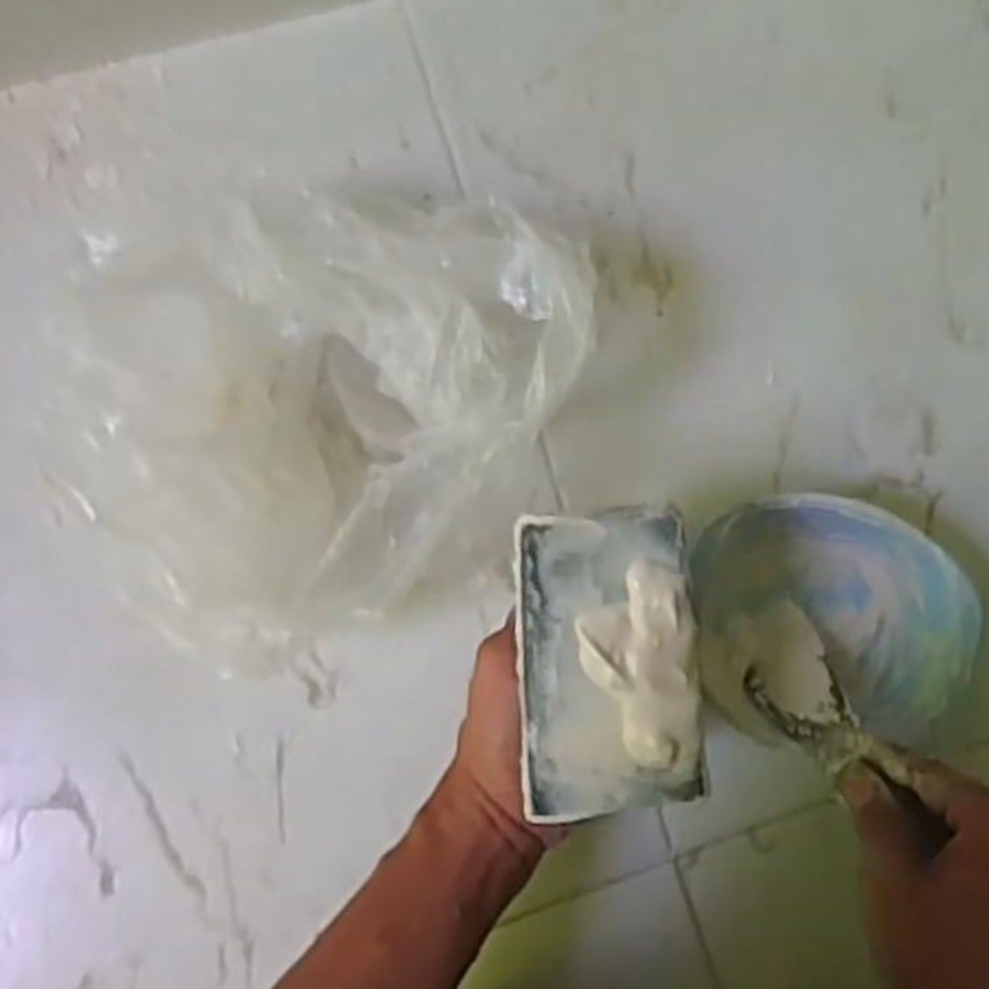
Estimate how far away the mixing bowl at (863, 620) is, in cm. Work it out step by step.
Edges: (695, 613), (983, 613)
Actual size: about 14.7 cm
Apparent size = 983 - 695 = 288 px
Focal length: about 1080 px
Distance = focal length * actual size / apparent size = 1080 * 14.7 / 288 = 55.1 cm
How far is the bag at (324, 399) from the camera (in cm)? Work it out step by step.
Edges: (58, 345), (593, 345)
Actual size: about 25.3 cm
Apparent size = 593 - 58 = 535 px
Distance = focal length * actual size / apparent size = 1080 * 25.3 / 535 = 51.1 cm
